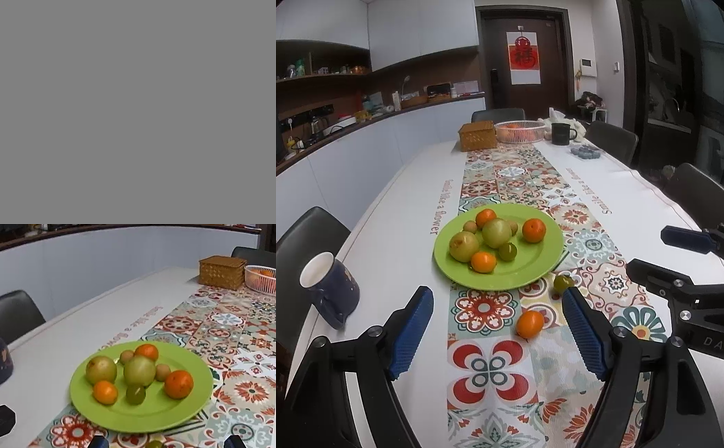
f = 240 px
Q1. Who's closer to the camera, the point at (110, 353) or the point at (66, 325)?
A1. point at (110, 353)

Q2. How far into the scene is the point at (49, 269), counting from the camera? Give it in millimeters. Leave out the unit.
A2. 1186

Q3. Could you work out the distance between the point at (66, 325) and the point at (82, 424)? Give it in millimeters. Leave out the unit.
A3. 358

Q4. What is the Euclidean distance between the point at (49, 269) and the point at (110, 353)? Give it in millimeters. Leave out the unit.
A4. 953

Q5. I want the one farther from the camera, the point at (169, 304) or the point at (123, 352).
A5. point at (169, 304)

